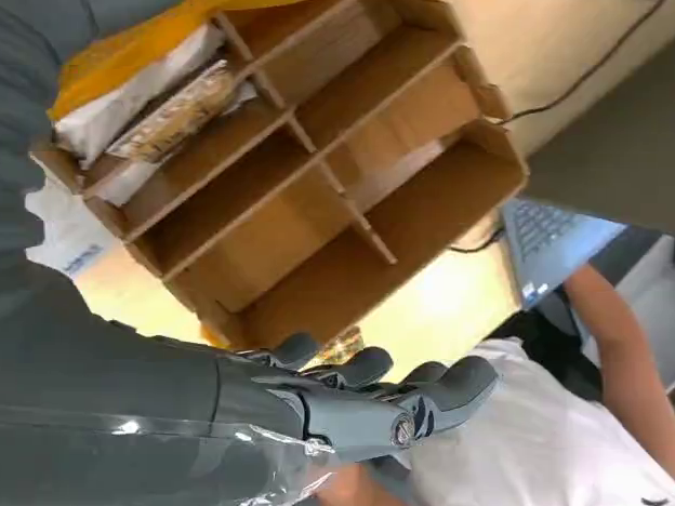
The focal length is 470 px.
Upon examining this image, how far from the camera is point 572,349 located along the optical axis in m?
1.109

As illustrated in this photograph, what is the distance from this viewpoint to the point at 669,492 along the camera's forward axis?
69.4 cm

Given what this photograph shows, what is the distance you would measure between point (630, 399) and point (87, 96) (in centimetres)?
91.8

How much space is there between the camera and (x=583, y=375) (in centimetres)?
107.7

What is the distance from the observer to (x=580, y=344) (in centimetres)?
111.8

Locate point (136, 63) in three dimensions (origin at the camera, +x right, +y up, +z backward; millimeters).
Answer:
(-89, 84, -210)

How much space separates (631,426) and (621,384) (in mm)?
73

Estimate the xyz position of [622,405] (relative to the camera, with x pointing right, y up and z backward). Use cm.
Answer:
(50.6, -27.2, -80.1)

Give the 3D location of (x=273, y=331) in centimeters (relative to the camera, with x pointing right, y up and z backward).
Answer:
(-3.8, -4.7, -27.9)

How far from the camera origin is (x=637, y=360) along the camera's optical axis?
82.0cm

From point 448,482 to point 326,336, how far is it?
24.66 inches

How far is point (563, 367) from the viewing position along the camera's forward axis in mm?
1079

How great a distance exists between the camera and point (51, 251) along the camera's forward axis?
27.6 cm

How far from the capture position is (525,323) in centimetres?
100.0

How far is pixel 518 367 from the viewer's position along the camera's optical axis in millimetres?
863

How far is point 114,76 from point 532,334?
101.3 centimetres
